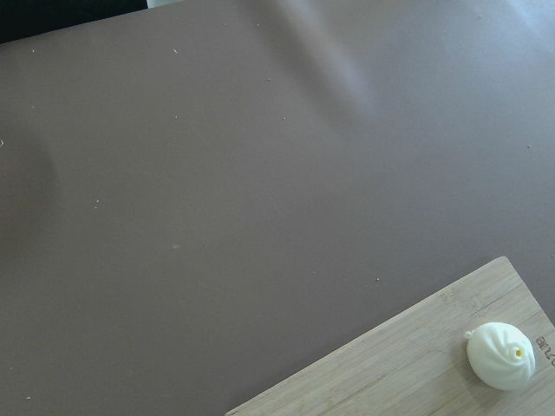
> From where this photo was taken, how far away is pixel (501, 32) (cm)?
About 58.4 centimeters from the camera.
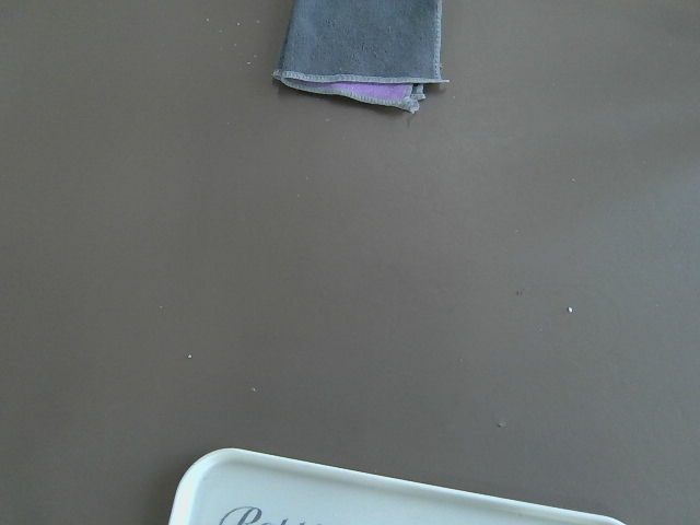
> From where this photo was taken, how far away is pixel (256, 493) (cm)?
About 33.6 centimeters from the camera.
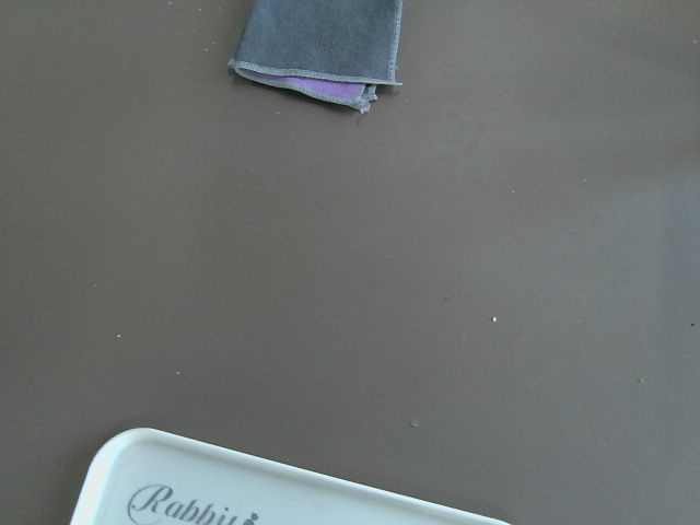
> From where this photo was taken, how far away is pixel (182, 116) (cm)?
About 41.1 centimeters from the camera.
